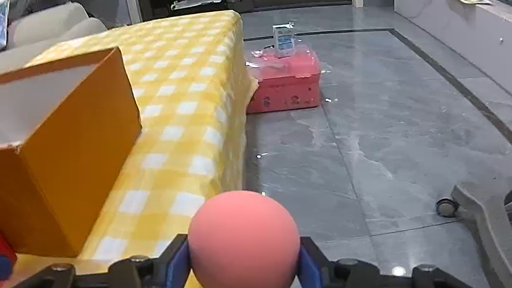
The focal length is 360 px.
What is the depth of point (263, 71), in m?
1.183
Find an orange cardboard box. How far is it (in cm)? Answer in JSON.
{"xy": [41, 142], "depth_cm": 23.9}
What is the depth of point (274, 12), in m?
2.496
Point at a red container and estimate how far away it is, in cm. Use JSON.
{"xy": [289, 81], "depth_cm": 116.8}
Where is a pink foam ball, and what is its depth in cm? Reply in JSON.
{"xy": [244, 235], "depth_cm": 11.9}
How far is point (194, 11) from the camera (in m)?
2.390
